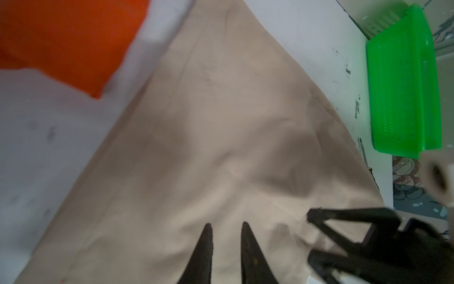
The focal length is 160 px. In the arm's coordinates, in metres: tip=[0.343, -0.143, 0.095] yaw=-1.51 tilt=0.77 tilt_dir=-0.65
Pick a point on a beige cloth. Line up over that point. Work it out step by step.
Beige cloth: pixel (205, 111)
Going straight down, the gripper lands at: (181, 199)
Error right in the picture ≈ 0.020 m
Error up in the picture ≈ 0.084 m
Picture right, in the arm's axes = (cos(yaw), sin(yaw)) = (cos(-1.51), sin(-1.51)) = (0.061, -0.998)
Picture up, in the arm's axes = (-sin(yaw), cos(yaw)) = (0.998, 0.061)
Move = error right · picture right + error up · picture up = 0.020 · (0.061, -0.998) + 0.084 · (0.998, 0.061) = (0.085, -0.015) m
Target = tip + move = (0.343, -0.143) + (0.085, -0.015) = (0.428, -0.158) m
Distance to move = √(0.085² + (-0.015)²) = 0.086 m
Lined up to begin with (within 0.02 m)? 0.086 ≥ 0.02, so no
